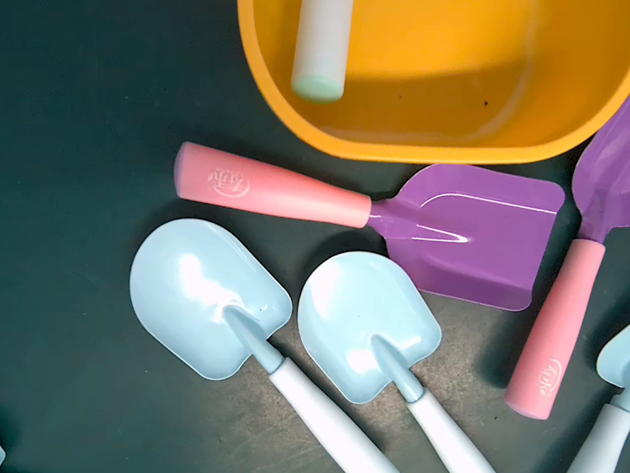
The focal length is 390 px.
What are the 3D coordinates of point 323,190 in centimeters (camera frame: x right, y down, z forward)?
(0.4, -2.2, 21.4)

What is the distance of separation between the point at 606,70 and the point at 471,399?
186 millimetres

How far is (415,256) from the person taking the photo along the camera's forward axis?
23.3 cm

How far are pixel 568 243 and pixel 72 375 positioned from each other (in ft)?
1.038

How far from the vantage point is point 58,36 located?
0.212 metres

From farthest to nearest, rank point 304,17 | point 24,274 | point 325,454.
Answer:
point 325,454
point 24,274
point 304,17

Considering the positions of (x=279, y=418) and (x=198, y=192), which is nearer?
(x=198, y=192)

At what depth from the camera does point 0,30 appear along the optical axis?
210 mm

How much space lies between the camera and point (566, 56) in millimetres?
205

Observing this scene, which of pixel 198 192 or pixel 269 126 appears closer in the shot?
pixel 198 192

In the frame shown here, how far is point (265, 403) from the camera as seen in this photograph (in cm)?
24.6

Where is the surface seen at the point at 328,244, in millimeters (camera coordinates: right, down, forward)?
(8, 6, 236)

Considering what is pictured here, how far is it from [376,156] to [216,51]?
0.109m

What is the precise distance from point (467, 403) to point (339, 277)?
0.414 feet

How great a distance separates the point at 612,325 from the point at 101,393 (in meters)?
0.334

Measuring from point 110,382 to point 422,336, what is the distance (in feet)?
0.646

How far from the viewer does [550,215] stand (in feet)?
0.733

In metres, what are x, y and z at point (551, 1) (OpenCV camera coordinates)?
(0.119, -0.109, 0.218)

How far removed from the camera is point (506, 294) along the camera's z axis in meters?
0.226

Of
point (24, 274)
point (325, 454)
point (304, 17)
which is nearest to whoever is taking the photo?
point (304, 17)

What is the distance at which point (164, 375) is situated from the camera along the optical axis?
0.783 feet

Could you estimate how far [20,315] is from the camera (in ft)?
0.746

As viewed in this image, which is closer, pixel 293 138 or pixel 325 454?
pixel 293 138
